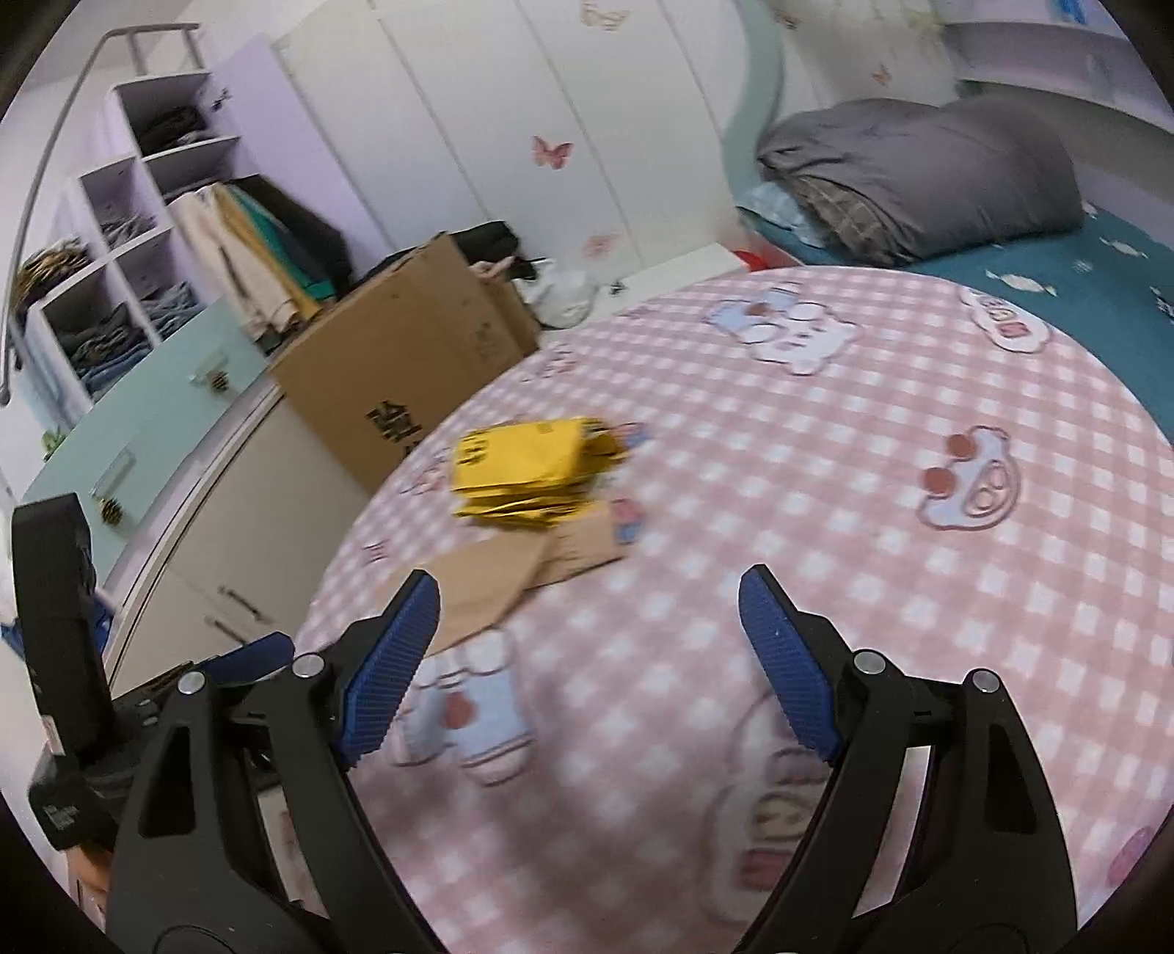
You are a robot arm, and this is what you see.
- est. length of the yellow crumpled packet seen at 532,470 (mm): 95
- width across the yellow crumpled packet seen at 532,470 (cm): 6
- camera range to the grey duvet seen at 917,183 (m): 0.63
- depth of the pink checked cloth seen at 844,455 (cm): 19
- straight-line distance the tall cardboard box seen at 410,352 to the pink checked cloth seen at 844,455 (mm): 819
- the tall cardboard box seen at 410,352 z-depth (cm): 83
